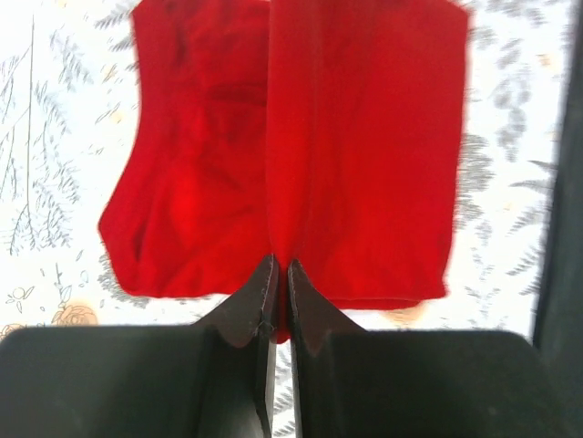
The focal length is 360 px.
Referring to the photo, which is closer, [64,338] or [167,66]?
[64,338]

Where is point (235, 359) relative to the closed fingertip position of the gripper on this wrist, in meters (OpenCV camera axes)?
(-0.006, 0.002, -0.097)

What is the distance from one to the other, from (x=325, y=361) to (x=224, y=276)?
21.4 cm

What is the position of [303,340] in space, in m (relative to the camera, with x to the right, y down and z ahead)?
(0.004, 0.023, 0.069)

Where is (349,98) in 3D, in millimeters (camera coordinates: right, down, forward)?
(46, -88, 254)

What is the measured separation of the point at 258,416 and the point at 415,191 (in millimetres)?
220

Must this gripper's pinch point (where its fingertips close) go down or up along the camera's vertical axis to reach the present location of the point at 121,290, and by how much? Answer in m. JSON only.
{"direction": "down", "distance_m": 0.030}

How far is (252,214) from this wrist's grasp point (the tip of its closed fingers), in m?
0.106

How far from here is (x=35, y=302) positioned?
24.2 centimetres

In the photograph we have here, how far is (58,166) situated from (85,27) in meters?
0.100

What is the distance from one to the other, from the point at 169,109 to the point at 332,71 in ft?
0.383

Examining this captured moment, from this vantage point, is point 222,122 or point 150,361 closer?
point 150,361

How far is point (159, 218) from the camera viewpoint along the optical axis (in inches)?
9.67

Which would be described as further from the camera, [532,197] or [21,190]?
[532,197]

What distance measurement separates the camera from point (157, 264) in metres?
0.246

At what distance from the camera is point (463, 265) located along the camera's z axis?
284 millimetres

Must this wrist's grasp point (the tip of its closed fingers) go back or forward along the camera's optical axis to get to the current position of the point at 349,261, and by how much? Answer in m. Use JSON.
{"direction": "forward", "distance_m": 0.104}

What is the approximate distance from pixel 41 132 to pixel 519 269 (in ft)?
1.239

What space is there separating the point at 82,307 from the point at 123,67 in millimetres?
171

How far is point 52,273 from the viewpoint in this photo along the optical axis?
24.3 centimetres

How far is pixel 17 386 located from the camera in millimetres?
30

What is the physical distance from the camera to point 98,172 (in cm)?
24.8

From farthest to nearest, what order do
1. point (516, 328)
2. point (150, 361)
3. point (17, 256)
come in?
1. point (516, 328)
2. point (17, 256)
3. point (150, 361)

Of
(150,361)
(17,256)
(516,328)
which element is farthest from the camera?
(516,328)

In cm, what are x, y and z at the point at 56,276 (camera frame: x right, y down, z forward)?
(-15.7, 3.7, 24.4)

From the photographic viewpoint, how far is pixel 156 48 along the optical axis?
250 millimetres

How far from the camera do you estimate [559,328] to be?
0.966 ft
